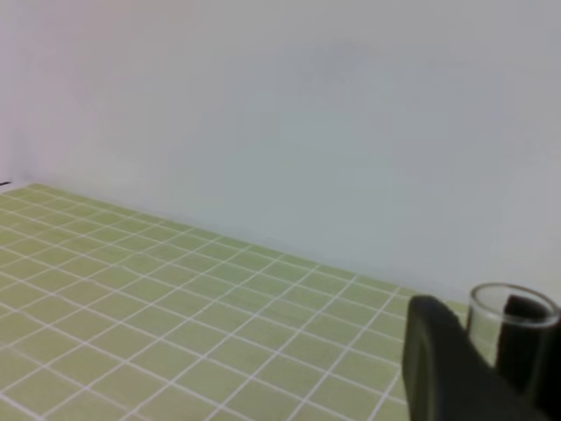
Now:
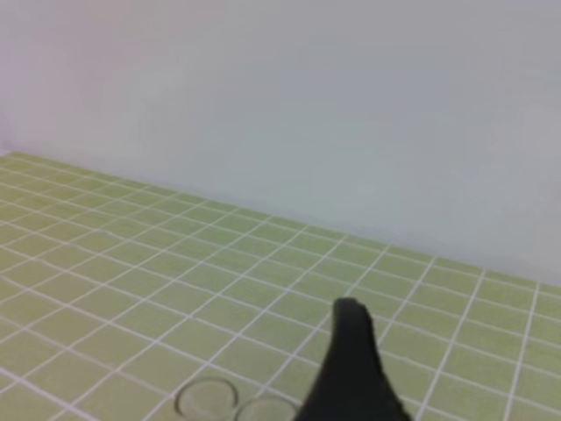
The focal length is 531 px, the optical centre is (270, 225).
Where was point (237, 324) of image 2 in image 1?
[249, 366]
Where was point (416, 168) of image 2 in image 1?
[425, 212]
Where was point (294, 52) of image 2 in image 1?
[307, 98]
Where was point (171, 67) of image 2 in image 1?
[189, 109]
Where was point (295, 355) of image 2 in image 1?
[305, 399]
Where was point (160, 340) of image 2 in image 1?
[175, 382]
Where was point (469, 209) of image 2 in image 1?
[476, 253]
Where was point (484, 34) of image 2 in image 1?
[490, 88]
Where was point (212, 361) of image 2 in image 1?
[225, 404]
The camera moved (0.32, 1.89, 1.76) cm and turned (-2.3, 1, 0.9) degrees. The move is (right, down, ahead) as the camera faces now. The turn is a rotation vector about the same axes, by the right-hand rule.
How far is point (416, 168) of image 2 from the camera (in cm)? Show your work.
In image 1: (425, 212)
Lens distortion: small
With the camera's turn undone = (425, 212) rotated by (2.3, -1, -0.9) degrees = (415, 188)
Shift in y = 188 − 168 = 20 px
Pixels from centre = 188 − 225 = -37 px
Depth = (focal length × move down − pixels from centre × move ahead) ÷ shift = (531 × 1.89 − (-37) × 1.76) ÷ 20 = (1003.59 − (-65.12)) ÷ 20 = 1068.71 ÷ 20 = 53.4 cm
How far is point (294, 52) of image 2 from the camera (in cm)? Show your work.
In image 1: (307, 98)
Lens distortion: small
With the camera's turn undone = (307, 98) rotated by (2.3, -1, -0.9) degrees = (296, 75)
Shift in y = 75 − 52 = 23 px
Pixels from centre = 75 − 225 = -150 px
Depth = (focal length × move down − pixels from centre × move ahead) ÷ shift = (531 × 1.89 − (-150) × 1.76) ÷ 23 = (1003.59 − (-264)) ÷ 23 = 1267.59 ÷ 23 = 55.1 cm
